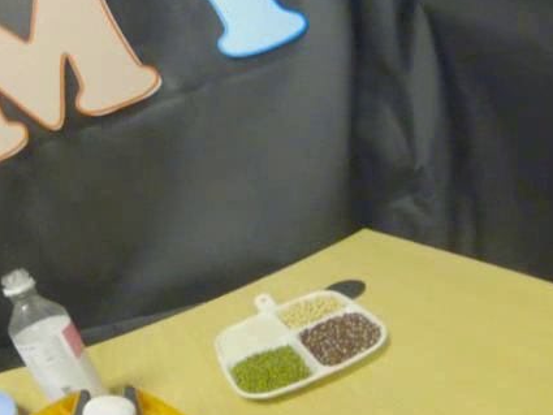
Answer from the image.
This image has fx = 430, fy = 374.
What is the depth value of the point at column 48, row 37, in millimeters? Leave out the unit.
592
The point at column 328, row 310 closer than 900 mm to the lens?
Yep.
Tell me the distance from the viewpoint to the point at column 87, row 238. [millimeters] Leave out the unit.
643
